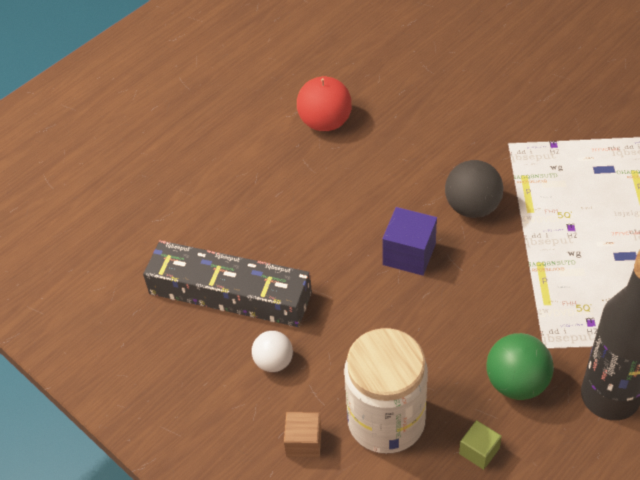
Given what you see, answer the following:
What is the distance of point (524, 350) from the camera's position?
3.378 ft

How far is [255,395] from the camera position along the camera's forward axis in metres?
1.091

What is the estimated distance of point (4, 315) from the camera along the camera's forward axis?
1.172 m

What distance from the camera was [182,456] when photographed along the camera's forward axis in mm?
1052

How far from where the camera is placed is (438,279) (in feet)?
3.840

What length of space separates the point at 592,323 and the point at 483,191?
0.187 meters

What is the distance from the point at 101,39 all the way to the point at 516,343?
0.753m

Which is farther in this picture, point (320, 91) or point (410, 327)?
point (320, 91)

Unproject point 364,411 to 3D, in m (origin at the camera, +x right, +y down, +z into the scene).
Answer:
(0.042, 0.161, 0.983)

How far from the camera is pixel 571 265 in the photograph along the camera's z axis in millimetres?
1172

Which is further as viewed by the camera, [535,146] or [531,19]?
[531,19]

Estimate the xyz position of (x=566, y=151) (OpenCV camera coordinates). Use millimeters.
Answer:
(301, -108, 1278)

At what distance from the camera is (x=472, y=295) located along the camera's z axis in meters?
1.154

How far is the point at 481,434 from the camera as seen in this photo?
40.07 inches

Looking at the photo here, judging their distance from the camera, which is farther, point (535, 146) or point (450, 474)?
point (535, 146)

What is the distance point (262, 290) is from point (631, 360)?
38.8cm

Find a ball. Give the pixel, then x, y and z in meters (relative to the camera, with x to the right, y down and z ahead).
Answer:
(272,351), at (-0.049, 0.115, 1.077)

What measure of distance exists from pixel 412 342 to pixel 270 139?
1.408 feet
